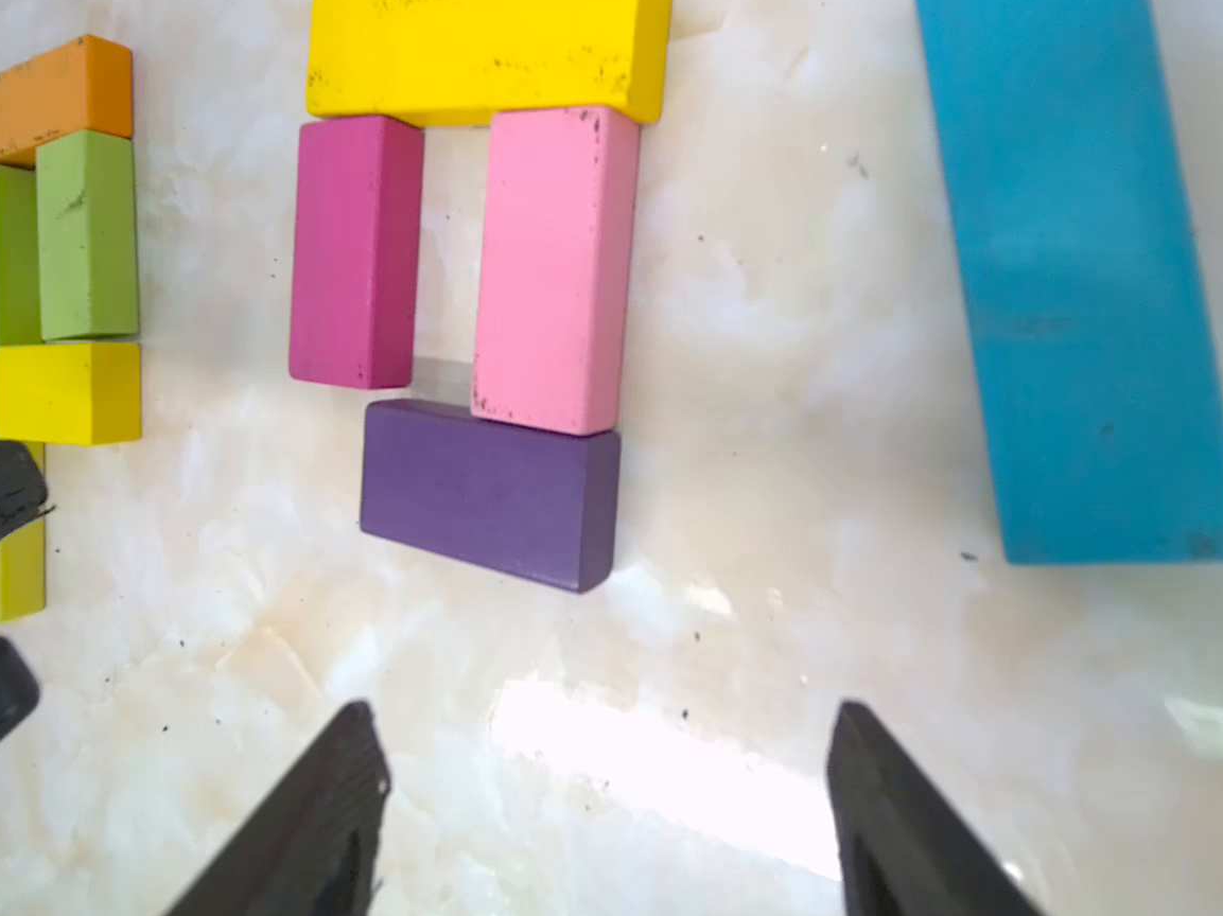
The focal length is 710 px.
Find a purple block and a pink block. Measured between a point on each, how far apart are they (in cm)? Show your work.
Purple block: at (486, 492), depth ≈ 15.0 cm
Pink block: at (564, 156), depth ≈ 14.2 cm
Gap across the image ≈ 6.6 cm
Depth gap = 15.0 − 14.2 = 0.8 cm
Straight-line distance = √(gap across the image² + depth gap²) = √(6.6² + 0.8²) = 6.6 cm
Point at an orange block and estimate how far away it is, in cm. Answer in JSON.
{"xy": [62, 94], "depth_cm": 23.0}
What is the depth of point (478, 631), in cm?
17.0
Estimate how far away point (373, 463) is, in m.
0.165
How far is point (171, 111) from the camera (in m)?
0.226
